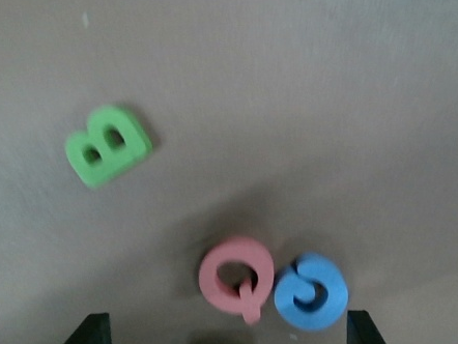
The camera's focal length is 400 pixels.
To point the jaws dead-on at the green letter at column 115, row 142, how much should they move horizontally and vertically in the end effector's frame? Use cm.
4.7 cm left, then 7.2 cm up
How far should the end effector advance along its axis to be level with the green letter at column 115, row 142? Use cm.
1.0 cm
